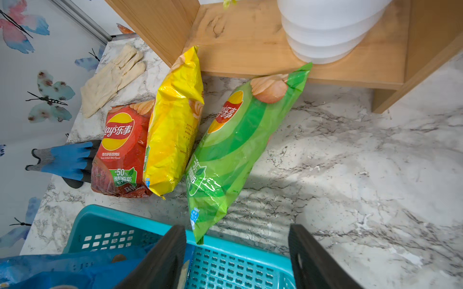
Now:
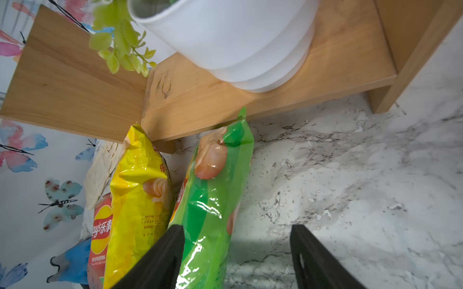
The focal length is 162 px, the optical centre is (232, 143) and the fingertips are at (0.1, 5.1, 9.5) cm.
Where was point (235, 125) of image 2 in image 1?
[298, 73]
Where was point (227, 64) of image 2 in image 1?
[306, 25]
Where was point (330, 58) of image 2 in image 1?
[367, 58]
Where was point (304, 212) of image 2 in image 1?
[301, 164]
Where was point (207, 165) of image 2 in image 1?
[270, 93]
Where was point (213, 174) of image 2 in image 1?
[273, 101]
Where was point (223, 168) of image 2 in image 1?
[280, 100]
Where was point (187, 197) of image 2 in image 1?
[245, 111]
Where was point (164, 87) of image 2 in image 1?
[216, 27]
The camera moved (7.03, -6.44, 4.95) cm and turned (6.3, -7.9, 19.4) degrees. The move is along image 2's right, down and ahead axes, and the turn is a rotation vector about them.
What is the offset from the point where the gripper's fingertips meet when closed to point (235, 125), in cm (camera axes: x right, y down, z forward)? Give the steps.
Match in image 1: (298, 73)
Lens distortion: small
Corrected for the turn = (298, 73) rotated by (-6.3, 7.9, -19.4) degrees = (296, 68)
Parallax in x = 296 - 235 = 61 px
Pixels from centre = 296 - 232 = 64 px
Depth = (focal length * move right - pixels from centre * move ahead) / parallax = (162 * 7.03 - 64 * 4.95) / 61 = (1138.86 - 316.8) / 61 = 822.06 / 61 = 13.5 cm
Right of the camera = (x - centre x) * depth / focal length = (235 - 232) * 13.5 / 162 = 0.2 cm
Down from the camera = (y - centre y) * depth / focal length = (125 - 143) * 13.5 / 162 = -1.5 cm
From the fingertips = (right, down, depth) - fingertips = (0.2, -1.5, 13.5) - (0.1, 5.1, 9.5) = (0.1, -6.6, 4.0) cm
Between the fingers? no
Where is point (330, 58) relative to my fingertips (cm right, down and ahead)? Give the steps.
Match in image 1: (367, 58)
Lens distortion: small
Corrected for the turn = (367, 58) rotated by (-6.3, 7.9, -19.4) degrees = (361, 26)
Parallax in y = 26 - 58 = -32 px
Pixels from centre = 26 - 143 = -117 px
Depth = (focal length * move down - pixels from centre * move ahead) / parallax = (162 * (-6.44) - (-117) * 4.95) / (-32) = (-1043.28 - (-579.15)) / (-32) = -464.13 / (-32) = 14.5 cm
Right of the camera: about 8.8 cm
Down from the camera: about -7.0 cm
From the fingertips = (right, down, depth) - fingertips = (8.8, -7.0, 14.5) - (0.1, 5.1, 9.5) = (8.7, -12.1, 5.0) cm
Between the fingers? no
